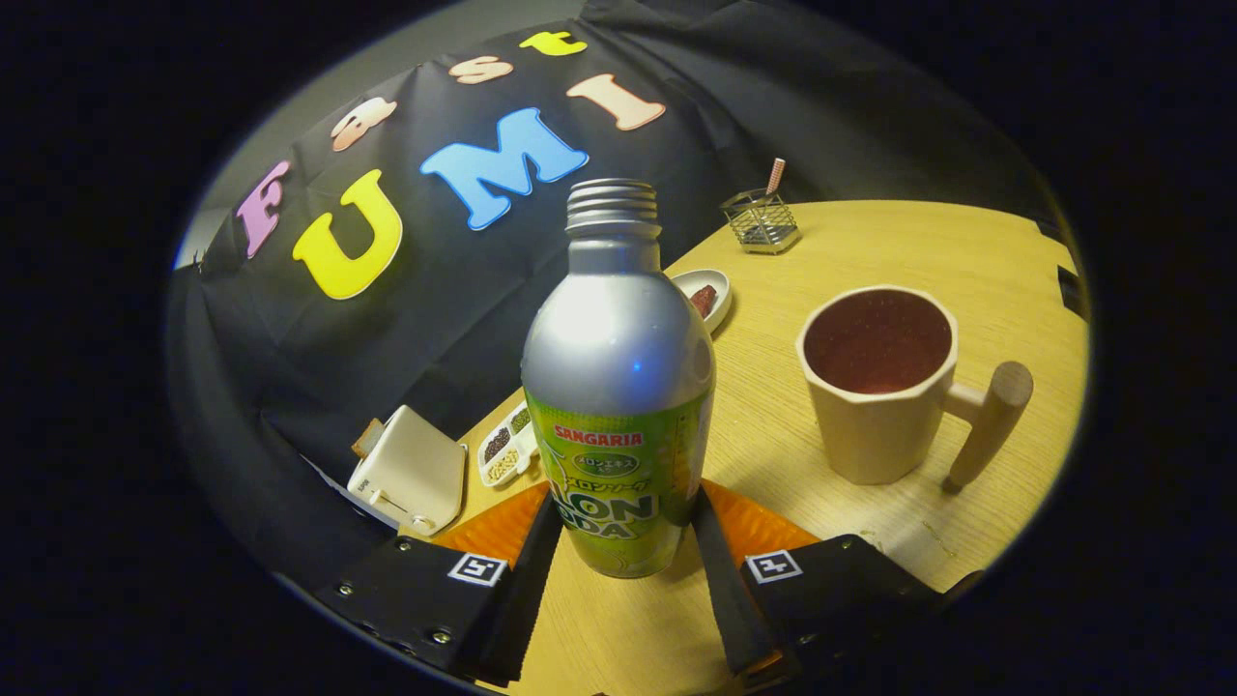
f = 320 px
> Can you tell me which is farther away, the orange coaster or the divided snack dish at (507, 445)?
the divided snack dish
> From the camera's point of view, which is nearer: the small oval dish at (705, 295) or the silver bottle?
the silver bottle
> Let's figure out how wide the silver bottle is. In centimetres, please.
5.8 centimeters
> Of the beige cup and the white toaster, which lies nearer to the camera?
the beige cup
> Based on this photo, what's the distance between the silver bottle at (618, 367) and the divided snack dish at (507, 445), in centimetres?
38.0 centimeters
